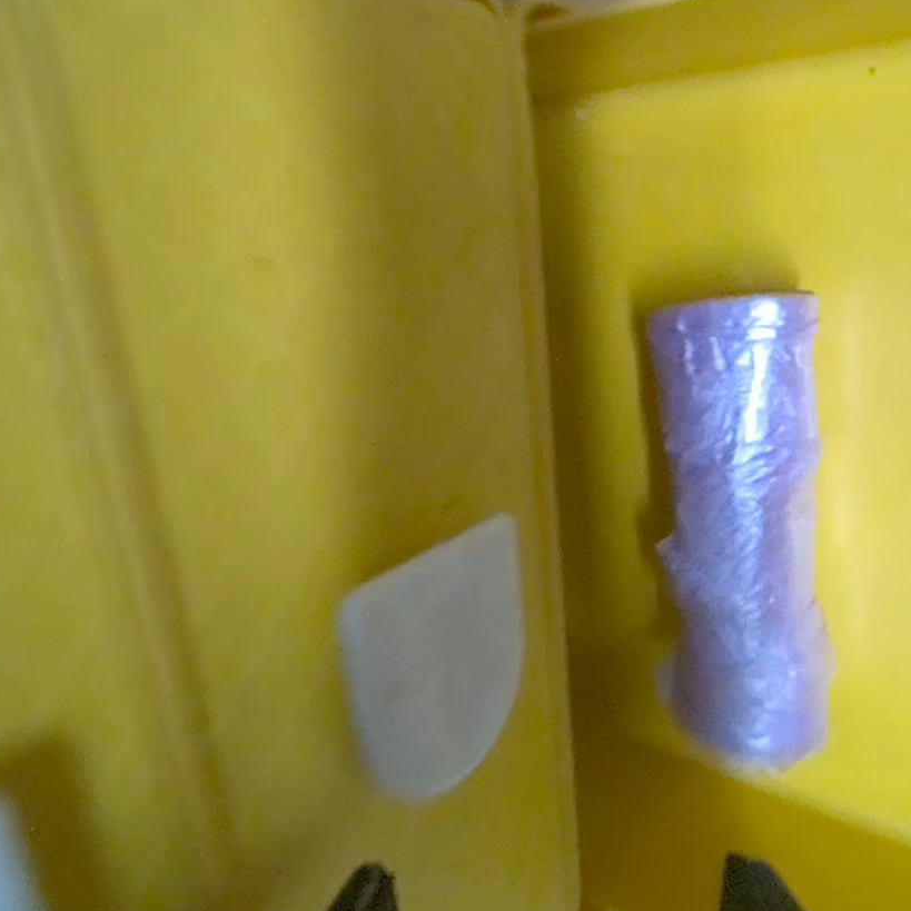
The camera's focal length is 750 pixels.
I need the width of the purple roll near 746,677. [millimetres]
30 mm

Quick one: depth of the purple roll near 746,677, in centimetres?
16.7 cm

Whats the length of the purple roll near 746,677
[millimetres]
98 mm

